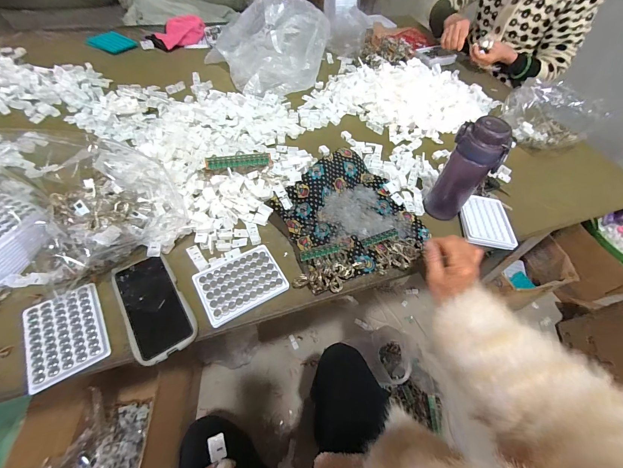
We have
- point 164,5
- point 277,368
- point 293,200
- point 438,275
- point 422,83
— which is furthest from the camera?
point 164,5

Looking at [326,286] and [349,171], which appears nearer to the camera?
[326,286]

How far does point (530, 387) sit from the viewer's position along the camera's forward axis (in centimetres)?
31.1

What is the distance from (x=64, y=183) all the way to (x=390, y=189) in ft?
1.985

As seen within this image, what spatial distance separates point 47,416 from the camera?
72.1 centimetres

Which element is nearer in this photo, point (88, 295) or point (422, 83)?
point (88, 295)

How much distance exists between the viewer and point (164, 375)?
0.739m

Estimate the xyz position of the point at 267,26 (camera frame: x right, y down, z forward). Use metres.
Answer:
(-0.135, -0.644, 0.859)

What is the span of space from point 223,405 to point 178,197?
79.8 centimetres

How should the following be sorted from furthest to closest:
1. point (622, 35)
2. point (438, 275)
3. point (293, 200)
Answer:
point (622, 35) → point (293, 200) → point (438, 275)

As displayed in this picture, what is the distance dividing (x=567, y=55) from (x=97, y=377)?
1.905 m

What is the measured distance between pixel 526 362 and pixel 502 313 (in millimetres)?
61

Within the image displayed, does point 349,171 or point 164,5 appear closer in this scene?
point 349,171

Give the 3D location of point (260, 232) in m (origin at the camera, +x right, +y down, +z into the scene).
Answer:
(-0.095, -0.003, 0.528)

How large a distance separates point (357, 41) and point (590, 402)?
1.100m

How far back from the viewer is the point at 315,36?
0.786m

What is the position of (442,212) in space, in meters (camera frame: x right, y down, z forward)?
(0.276, -0.046, 0.587)

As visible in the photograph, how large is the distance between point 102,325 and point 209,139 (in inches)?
17.03

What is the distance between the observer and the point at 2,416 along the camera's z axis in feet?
2.798

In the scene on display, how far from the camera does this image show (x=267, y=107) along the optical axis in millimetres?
759

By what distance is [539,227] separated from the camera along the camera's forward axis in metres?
0.602

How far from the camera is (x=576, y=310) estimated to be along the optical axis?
119.5cm

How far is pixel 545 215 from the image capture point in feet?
2.020
